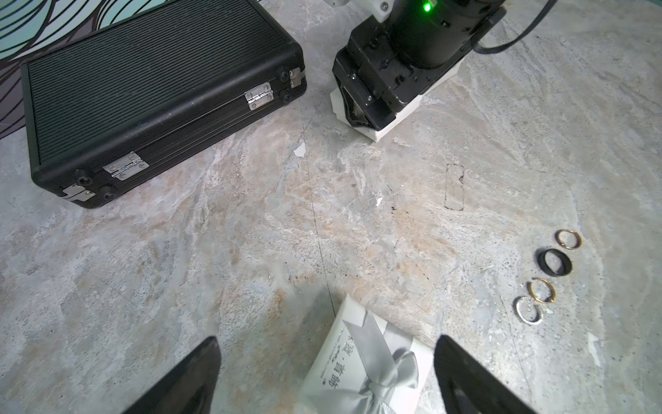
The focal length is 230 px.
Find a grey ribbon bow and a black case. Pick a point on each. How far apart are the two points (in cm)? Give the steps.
Grey ribbon bow: at (391, 371), depth ≈ 15.2 cm
Black case: at (143, 92), depth ≈ 25.3 cm
Offset in the image plane ≈ 32.8 cm
Depth offset = 25.3 − 15.2 = 10.1 cm
Distance = √(offset in the image plane² + depth offset²) = √(32.8² + 10.1²) = 34.3 cm
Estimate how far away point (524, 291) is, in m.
0.205
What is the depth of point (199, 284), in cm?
22.9
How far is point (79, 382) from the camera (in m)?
0.205
